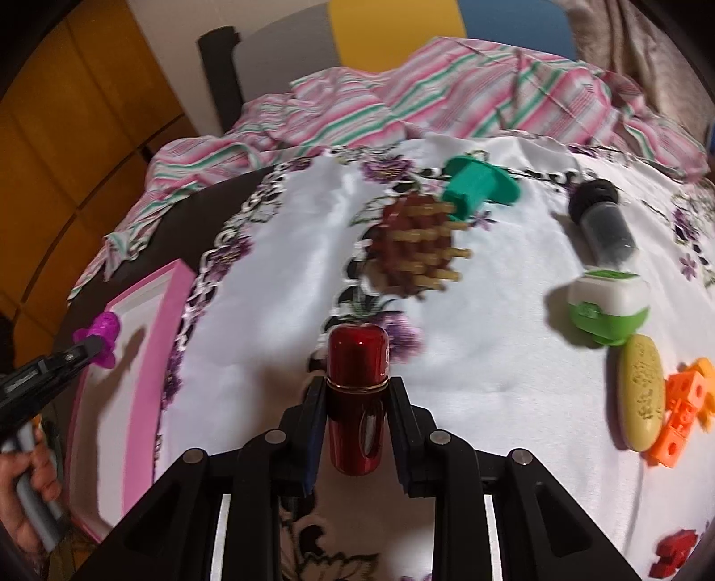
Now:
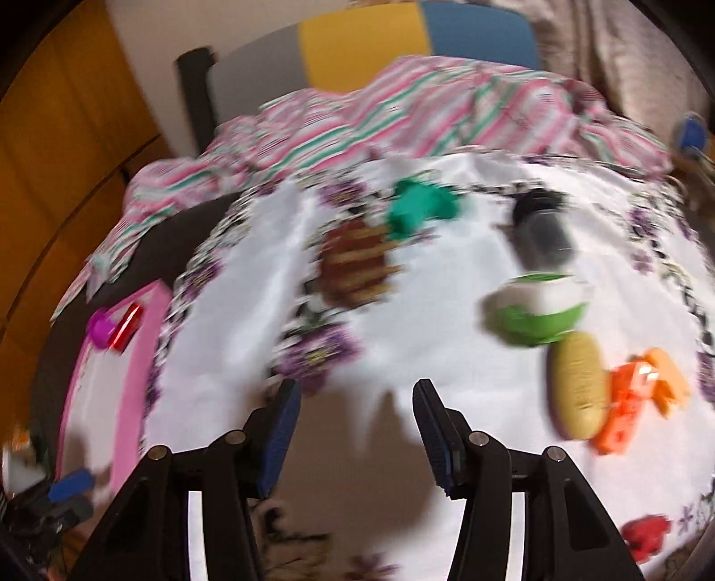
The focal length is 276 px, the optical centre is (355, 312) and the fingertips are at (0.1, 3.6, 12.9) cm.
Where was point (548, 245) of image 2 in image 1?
[609, 240]
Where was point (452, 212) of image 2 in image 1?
[511, 196]
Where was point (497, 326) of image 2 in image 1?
[563, 324]
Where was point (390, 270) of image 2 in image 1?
[455, 253]
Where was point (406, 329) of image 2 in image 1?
[469, 322]
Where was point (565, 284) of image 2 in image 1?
[637, 284]
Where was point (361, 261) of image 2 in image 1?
[423, 242]
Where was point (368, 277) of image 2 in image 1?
[430, 260]
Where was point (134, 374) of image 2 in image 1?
[152, 360]
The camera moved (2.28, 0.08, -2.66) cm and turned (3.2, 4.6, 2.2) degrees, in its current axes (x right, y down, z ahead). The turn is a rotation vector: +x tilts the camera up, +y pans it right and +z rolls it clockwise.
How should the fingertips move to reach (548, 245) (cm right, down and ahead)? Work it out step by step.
In image 1: (609, 240)
Lens distortion: too large to triangulate
Estimated depth ≈ 18.0 cm
Right of the camera ≈ 15.8 cm
Down from the camera ≈ -5.5 cm
From the fingertips = (right, down, depth) - fingertips = (15.8, -5.5, 18.0) - (0.1, 3.6, 12.9) = (15.7, -9.1, 5.1) cm
If I closed now, would that point be between the fingertips? no
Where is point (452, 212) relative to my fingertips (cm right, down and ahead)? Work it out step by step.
In image 1: (511, 196)
Lens distortion: too large to triangulate
Estimated depth ≈ 24.0 cm
Right of the camera ≈ 9.2 cm
Down from the camera ≈ -9.5 cm
From the fingertips = (right, down, depth) - fingertips = (9.2, -9.5, 24.0) - (0.1, 3.6, 12.9) = (9.1, -13.1, 11.1) cm
If I closed now, would that point be between the fingertips? no
